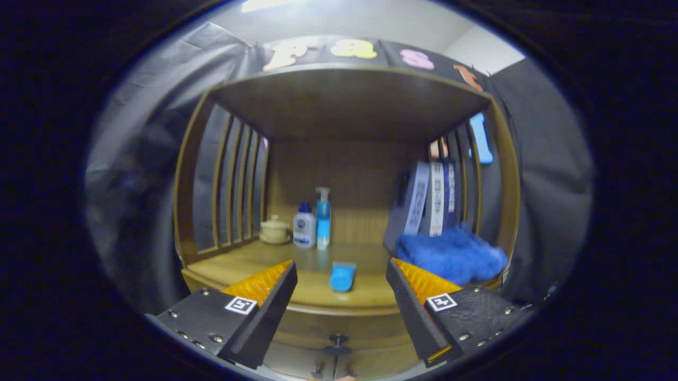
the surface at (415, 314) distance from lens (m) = 0.067
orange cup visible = No
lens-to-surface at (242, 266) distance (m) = 0.265
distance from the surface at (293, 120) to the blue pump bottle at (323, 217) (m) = 0.305
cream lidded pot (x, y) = (274, 229)
